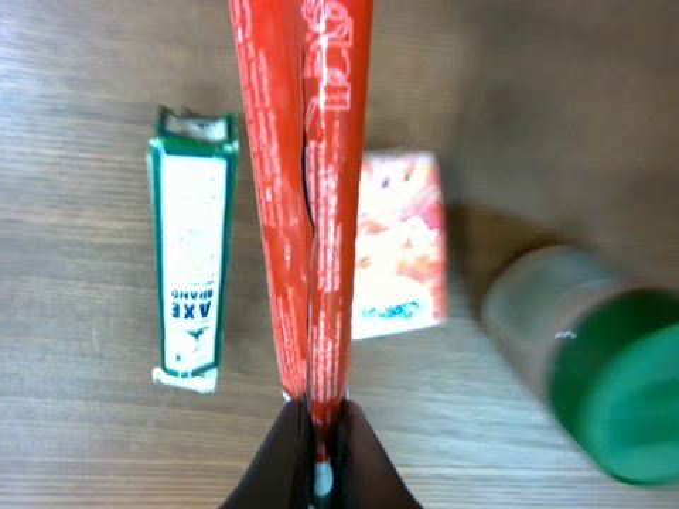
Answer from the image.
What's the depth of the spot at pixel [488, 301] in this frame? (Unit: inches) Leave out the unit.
8.8
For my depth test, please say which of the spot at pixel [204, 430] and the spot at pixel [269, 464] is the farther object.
spot at pixel [204, 430]
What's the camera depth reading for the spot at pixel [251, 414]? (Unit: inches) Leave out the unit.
9.2
